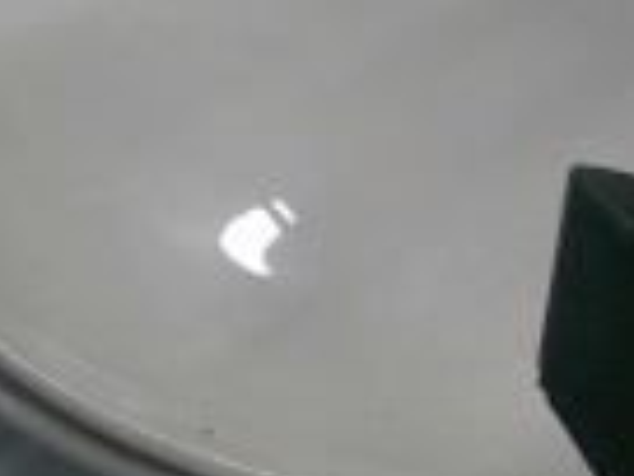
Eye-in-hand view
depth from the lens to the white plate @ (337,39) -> 19.8 centimeters
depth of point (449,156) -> 19.1 centimeters
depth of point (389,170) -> 18.6 centimeters
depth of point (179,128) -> 17.8 centimeters
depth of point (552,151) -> 19.7 centimeters
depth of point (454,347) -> 16.9 centimeters
